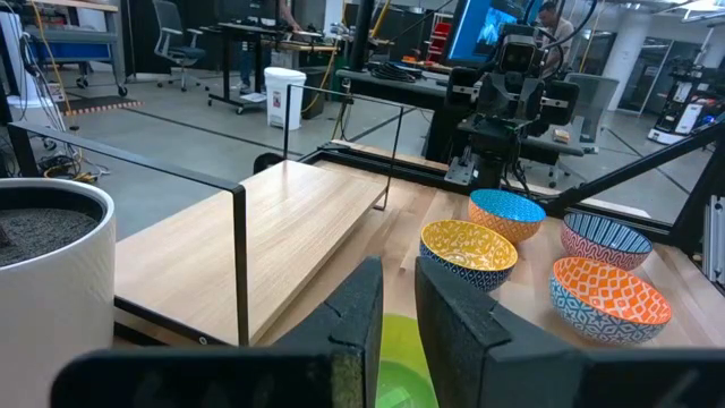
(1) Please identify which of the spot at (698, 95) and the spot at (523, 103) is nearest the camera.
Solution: spot at (523, 103)
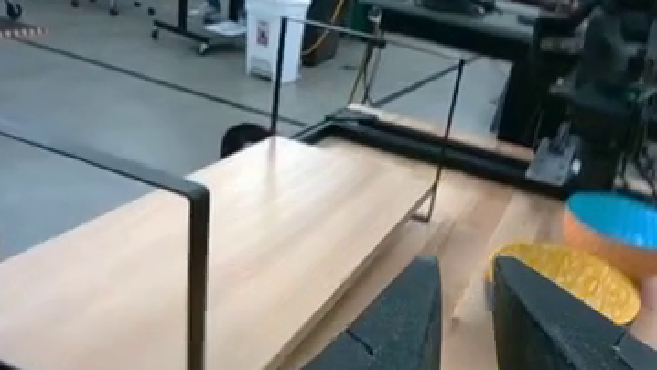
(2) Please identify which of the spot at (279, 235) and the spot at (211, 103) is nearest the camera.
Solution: spot at (279, 235)
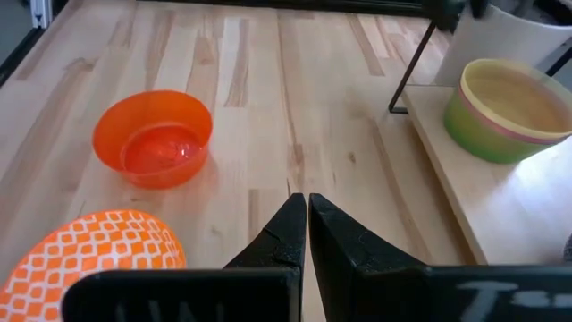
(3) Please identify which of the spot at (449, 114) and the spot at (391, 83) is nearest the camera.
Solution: spot at (449, 114)
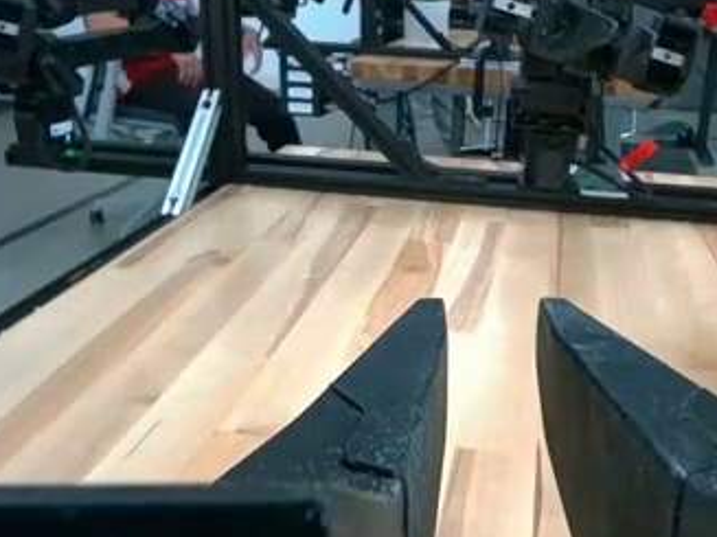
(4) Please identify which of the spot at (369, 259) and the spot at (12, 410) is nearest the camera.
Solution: spot at (12, 410)
